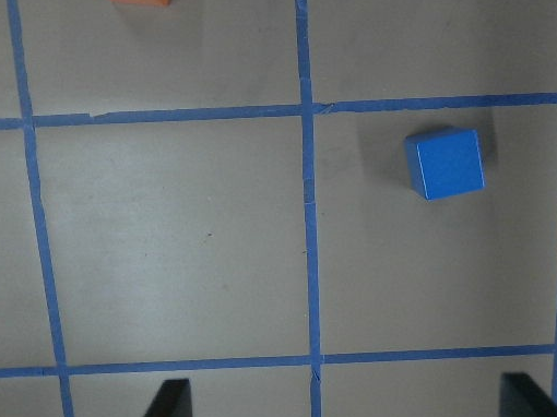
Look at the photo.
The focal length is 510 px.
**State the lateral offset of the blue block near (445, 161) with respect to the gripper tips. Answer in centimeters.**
Right: 10.0 centimeters.

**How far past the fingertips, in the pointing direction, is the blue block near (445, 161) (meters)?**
Approx. 0.256 meters.

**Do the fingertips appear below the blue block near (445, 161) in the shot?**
Yes.

